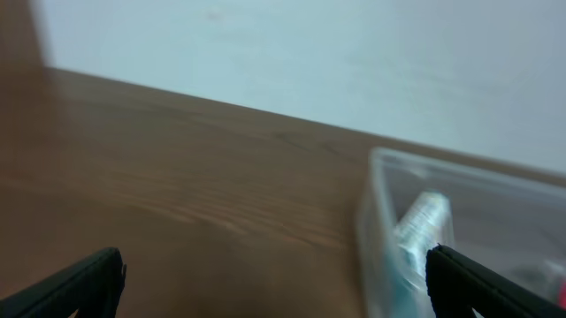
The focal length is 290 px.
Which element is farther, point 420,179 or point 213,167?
point 213,167

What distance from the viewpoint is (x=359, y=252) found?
0.331 meters

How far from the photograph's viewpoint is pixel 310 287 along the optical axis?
0.281 metres

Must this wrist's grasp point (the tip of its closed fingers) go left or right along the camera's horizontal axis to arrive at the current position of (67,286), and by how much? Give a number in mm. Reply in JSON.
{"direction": "left", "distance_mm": 50}

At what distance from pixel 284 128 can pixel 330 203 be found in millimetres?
220

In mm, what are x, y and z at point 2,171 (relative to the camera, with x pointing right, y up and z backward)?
(-330, -15, -332)

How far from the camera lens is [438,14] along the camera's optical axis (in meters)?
0.482

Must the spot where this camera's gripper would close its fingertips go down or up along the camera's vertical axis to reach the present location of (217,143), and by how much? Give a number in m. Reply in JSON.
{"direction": "up", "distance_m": 0.060}

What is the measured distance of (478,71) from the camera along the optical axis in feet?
1.709

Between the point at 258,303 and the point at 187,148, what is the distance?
0.271 m

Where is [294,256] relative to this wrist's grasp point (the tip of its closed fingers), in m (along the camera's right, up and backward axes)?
(0.010, -0.071, -0.213)

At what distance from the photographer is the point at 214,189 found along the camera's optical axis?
0.377m

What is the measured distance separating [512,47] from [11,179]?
2.489 ft

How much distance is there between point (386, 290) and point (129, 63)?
0.635 meters

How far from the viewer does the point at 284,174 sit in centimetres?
43.6

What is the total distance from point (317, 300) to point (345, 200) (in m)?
0.166

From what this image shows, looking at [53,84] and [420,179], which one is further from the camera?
[53,84]

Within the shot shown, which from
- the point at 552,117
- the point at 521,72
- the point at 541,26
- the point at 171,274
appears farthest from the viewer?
the point at 552,117

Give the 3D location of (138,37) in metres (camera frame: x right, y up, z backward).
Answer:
(-0.295, 0.245, -0.572)

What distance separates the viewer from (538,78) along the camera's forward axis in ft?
1.690

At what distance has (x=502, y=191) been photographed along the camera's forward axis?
1.095 ft

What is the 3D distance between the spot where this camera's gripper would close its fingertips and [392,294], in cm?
15.6

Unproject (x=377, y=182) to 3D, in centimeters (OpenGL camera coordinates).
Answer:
(9.1, -2.3, -28.6)

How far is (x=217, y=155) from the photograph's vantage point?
1.458 ft

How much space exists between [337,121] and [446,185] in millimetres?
303

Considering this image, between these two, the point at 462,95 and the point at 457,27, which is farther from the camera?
the point at 462,95

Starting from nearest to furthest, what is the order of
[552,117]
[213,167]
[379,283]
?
[379,283]
[213,167]
[552,117]
